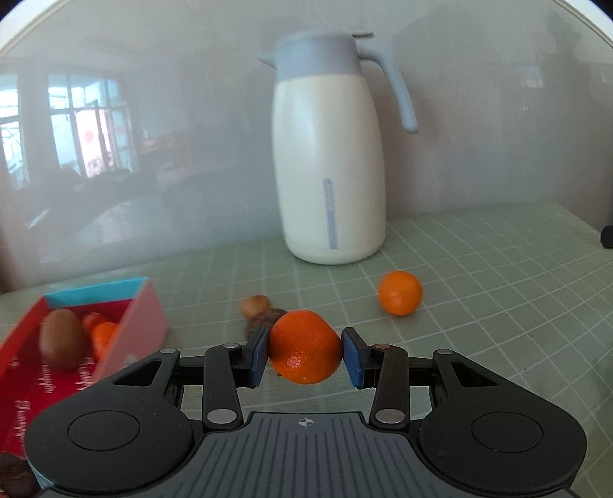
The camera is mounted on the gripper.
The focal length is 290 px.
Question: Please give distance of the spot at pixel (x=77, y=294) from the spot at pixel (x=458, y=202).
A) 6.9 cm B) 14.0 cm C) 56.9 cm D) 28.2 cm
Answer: C) 56.9 cm

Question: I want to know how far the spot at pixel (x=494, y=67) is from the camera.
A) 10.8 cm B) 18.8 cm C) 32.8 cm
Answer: C) 32.8 cm

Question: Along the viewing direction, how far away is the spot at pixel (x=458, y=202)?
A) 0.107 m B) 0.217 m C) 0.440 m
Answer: C) 0.440 m

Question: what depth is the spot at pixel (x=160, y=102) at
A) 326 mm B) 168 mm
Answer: A) 326 mm

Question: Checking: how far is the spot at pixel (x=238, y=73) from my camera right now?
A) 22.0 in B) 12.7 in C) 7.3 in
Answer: B) 12.7 in

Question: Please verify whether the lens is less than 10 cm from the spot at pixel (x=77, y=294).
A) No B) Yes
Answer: A) No

